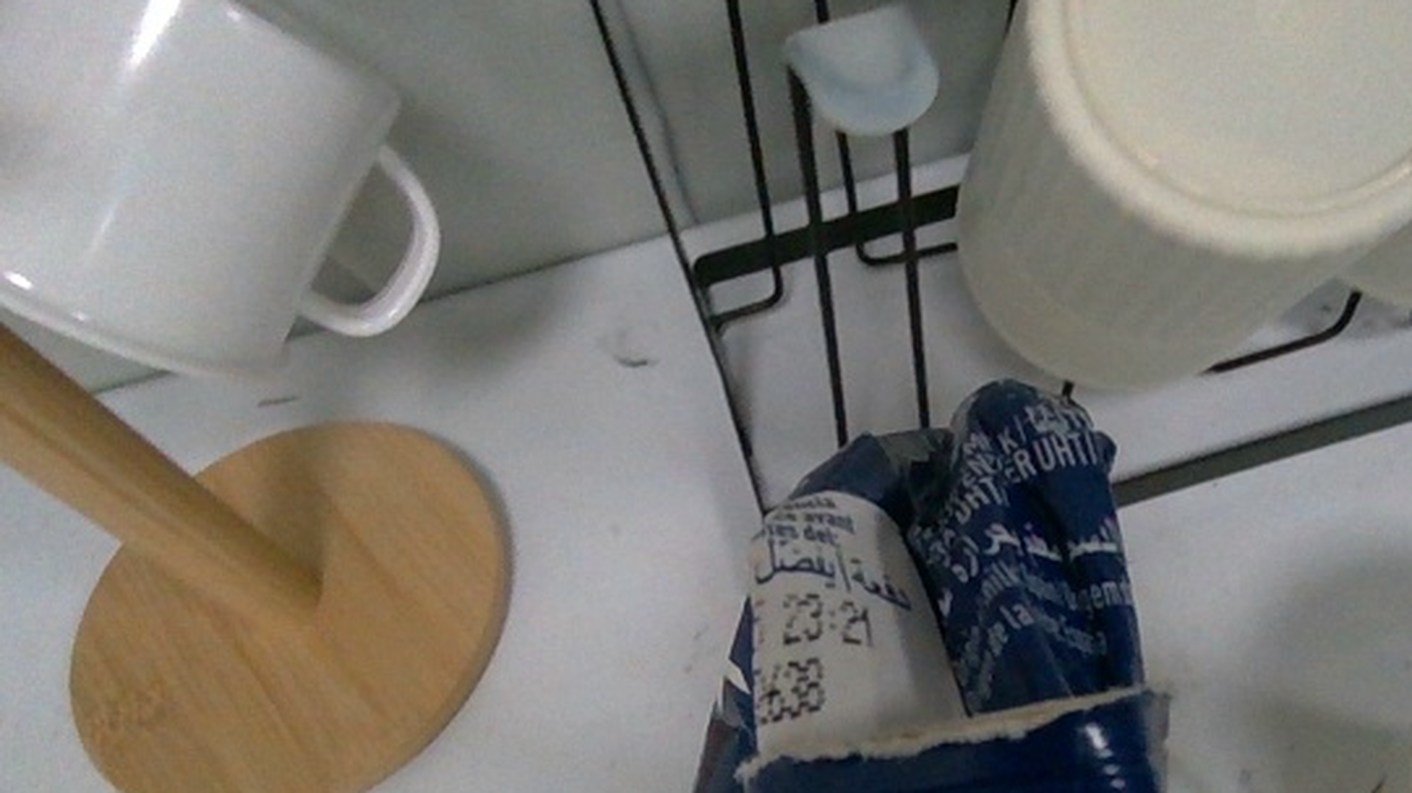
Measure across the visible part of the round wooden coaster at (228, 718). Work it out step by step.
Actual span ≈ 12.5 cm
Edges: (125, 792), (462, 465)
Apparent span = √((462 - 125)² + (792 - 465)²) = 470 px
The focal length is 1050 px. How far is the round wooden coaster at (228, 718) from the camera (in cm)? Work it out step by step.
Depth = focal length · actual span / apparent span = 1050 · 12.5 / 470 = 27.9 cm
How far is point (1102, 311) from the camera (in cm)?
19.7
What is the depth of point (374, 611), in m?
0.293
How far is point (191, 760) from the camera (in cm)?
27.8
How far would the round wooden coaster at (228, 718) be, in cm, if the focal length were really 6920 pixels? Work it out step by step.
Depth = focal length · actual span / apparent span = 6920 · 12.5 / 470 = 184.0 cm
